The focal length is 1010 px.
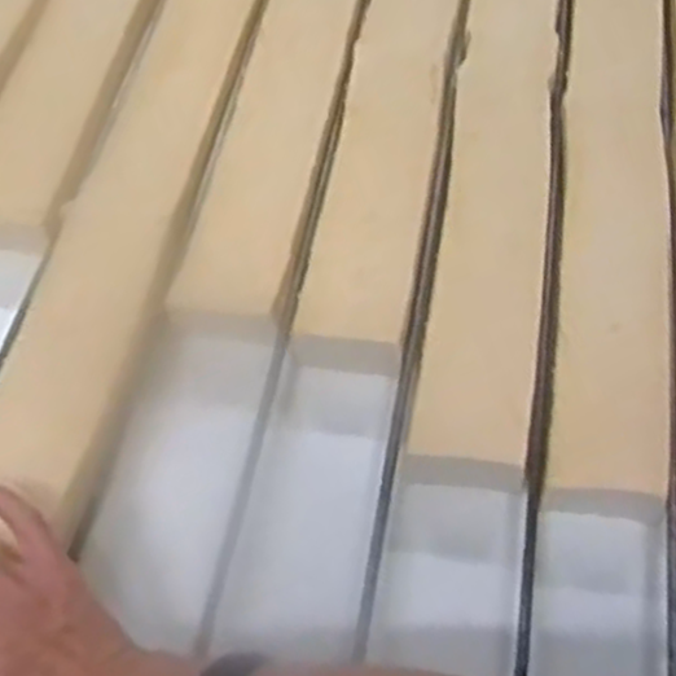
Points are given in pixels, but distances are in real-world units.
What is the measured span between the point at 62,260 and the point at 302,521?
0.856 ft

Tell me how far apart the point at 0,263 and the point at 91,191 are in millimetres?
93

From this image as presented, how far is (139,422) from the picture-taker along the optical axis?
714 millimetres

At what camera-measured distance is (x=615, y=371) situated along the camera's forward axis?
669mm

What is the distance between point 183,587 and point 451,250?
11.40 inches

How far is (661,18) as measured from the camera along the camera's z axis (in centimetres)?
83.5

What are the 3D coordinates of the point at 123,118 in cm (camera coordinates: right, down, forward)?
(-17.0, -17.7, 82.0)

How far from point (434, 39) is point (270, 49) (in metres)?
0.139

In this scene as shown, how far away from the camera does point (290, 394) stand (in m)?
0.734

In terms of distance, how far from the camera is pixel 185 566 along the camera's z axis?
0.696 meters

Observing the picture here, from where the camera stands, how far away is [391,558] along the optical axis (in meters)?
0.687

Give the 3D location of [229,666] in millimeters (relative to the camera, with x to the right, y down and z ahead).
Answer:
(-53, 166, 553)

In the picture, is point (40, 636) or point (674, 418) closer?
point (40, 636)

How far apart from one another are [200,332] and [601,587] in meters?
0.320

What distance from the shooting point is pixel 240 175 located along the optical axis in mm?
764

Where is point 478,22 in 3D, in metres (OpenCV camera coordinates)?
(0.121, -0.272, 0.845)

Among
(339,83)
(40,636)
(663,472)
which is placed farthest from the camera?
(339,83)

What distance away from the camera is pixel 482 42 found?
0.833 metres

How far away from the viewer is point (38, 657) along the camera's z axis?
0.556 meters

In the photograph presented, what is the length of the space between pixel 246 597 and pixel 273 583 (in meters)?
0.018

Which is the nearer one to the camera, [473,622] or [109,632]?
[109,632]

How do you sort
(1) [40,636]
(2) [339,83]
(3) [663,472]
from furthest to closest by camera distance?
1. (2) [339,83]
2. (3) [663,472]
3. (1) [40,636]

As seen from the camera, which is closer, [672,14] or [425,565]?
[425,565]
